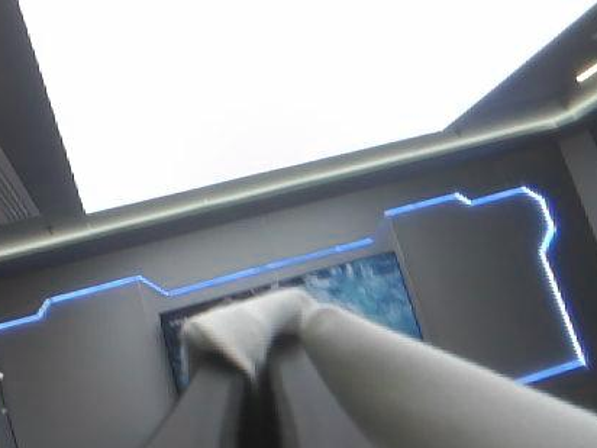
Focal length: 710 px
Question: Estimate the camera's range to the surface at 489,312.
Answer: 9.5 ft.

Question: Camera distance of the surface at 433,299?
Answer: 9.4 ft.

Question: In the actual world, the surface at 32,276 is how far from the surface at 489,312?
Answer: 5.9 ft.

Question: What's the camera depth reading for the surface at 547,335?
Answer: 9.5 ft.

Question: Please report the distance between the lens and the surface at 32,276.
Answer: 9.0 ft.

